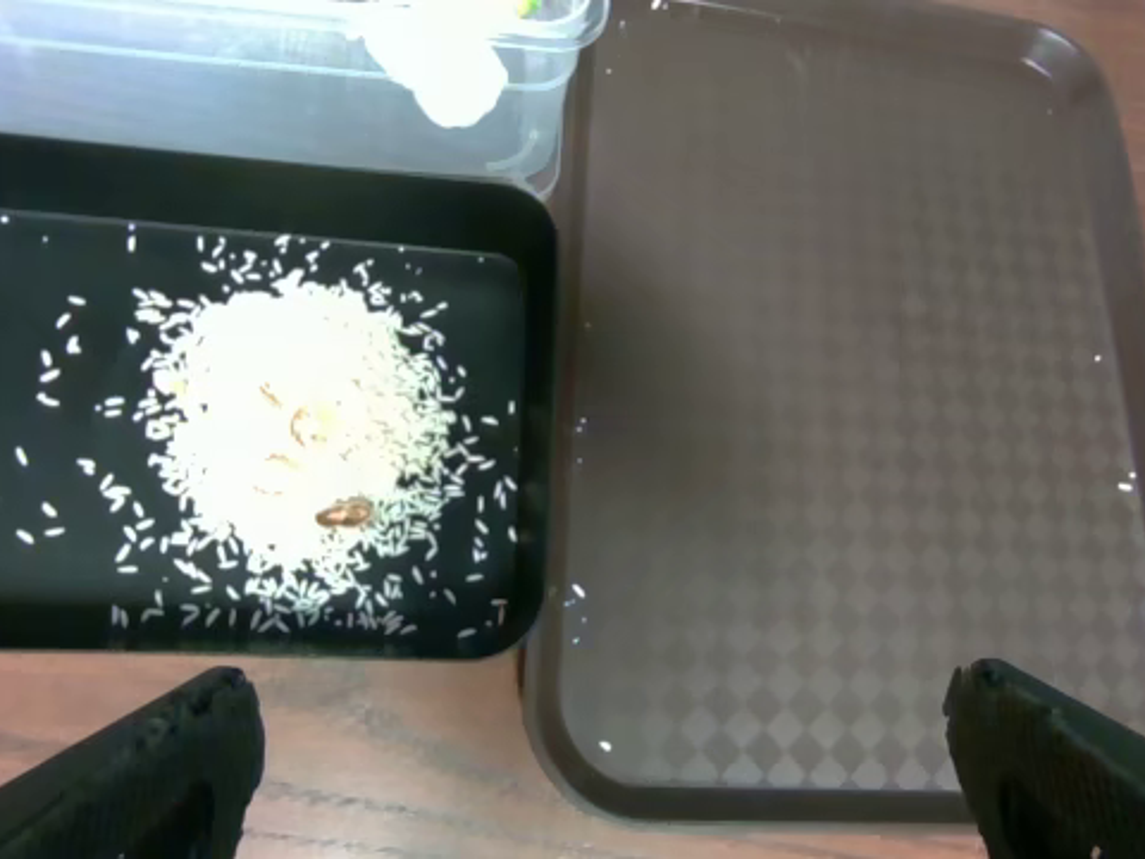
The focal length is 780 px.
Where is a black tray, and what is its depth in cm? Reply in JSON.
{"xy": [51, 218], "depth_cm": 32.1}
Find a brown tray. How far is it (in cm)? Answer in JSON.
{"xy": [876, 502], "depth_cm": 34.2}
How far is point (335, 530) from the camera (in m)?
0.302
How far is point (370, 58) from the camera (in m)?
0.276
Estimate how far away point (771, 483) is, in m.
0.337
